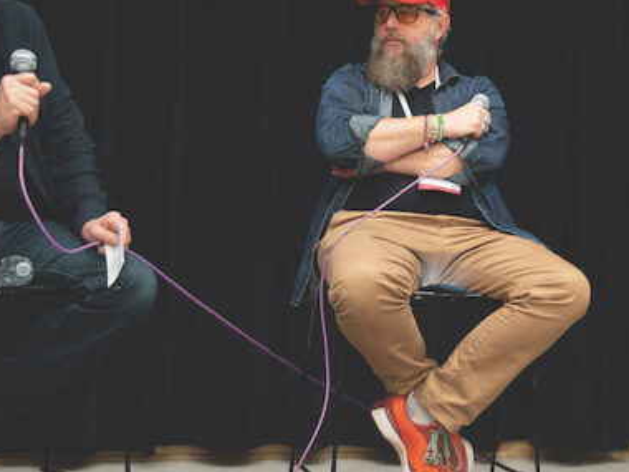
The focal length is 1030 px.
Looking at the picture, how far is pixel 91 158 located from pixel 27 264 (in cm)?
37

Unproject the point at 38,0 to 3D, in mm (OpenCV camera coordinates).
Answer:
(-856, -733, 3244)

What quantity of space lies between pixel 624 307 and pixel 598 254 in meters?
0.21

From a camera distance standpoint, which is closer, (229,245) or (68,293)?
(68,293)

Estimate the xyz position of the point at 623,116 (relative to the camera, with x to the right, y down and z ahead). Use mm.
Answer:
(1084, -418, 3523)

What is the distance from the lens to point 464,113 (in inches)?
102

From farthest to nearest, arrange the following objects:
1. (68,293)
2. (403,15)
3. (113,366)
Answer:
(113,366)
(403,15)
(68,293)

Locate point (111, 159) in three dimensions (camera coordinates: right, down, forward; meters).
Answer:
(-0.64, -0.24, 3.29)

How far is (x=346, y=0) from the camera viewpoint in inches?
134

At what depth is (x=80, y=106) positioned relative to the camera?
3279 millimetres

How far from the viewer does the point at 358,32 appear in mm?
3399

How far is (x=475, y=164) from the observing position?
266 centimetres

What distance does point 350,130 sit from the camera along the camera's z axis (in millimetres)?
2614

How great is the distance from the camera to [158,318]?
3.31 m

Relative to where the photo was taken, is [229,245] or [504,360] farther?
[229,245]

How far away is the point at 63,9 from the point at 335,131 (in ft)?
3.74

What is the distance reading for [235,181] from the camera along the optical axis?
3.37 m

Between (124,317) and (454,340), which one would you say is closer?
(124,317)

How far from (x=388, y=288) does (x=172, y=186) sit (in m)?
1.16

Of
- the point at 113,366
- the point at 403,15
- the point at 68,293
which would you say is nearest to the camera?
the point at 68,293

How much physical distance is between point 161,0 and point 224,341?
112cm

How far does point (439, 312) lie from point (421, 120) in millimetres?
984

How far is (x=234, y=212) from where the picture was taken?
11.1 feet
